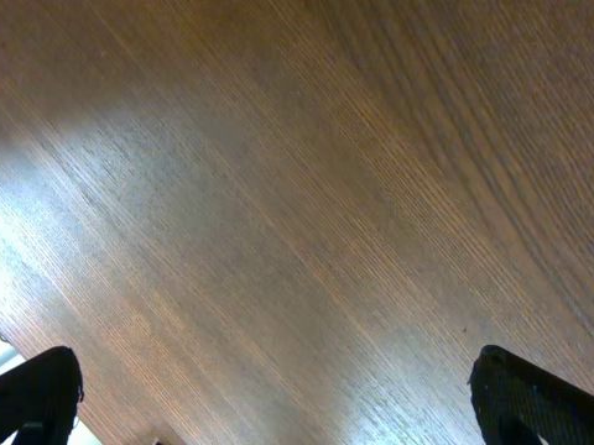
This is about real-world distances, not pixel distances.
What is the distance between pixel (420, 24) and pixel (285, 303), measured point to point? Round it. -> I'd say 7 inches.
Distance of pixel (557, 230) from the lens? Round it. -> The depth is 9 inches.
please estimate depth for pixel (260, 90)
Round it. -> Roughly 9 inches.
Pixel (180, 119) is how far from pixel (4, 297)? Round it. -> It comes to 9 inches.
Between pixel (420, 24) and pixel (4, 297), how much farther out is the latter? Round it. -> It's 5 inches deeper.
Work out how far pixel (180, 119) is from the camera's viewpoint. Round it. -> The depth is 10 inches.
From where this photo was taken, how far away is pixel (285, 303)? Round it. -> 11 inches.
